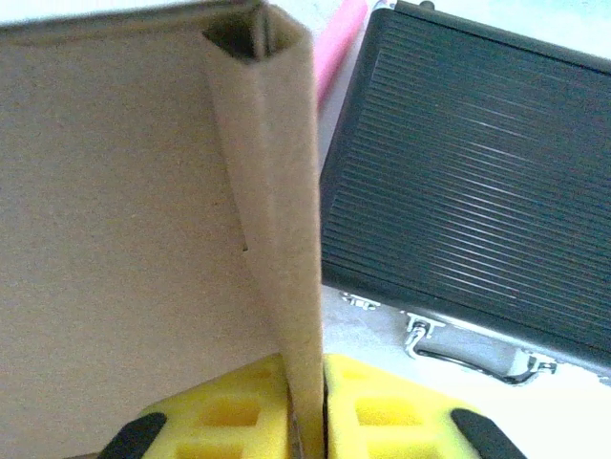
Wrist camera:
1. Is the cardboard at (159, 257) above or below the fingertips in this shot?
Above
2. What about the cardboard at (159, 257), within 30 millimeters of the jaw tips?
No
